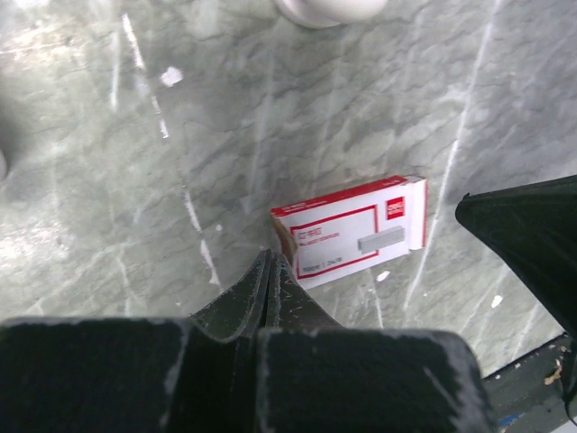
Q: Please report the distance between the lens and the spot at pixel (335, 225).
A: around 15.7 cm
Q: Determine whether the spot at pixel (98, 41) or the spot at pixel (237, 206) is closer to the camera.
A: the spot at pixel (98, 41)
Q: From the camera, how far is the spot at pixel (485, 362)?
A: around 26.4 cm
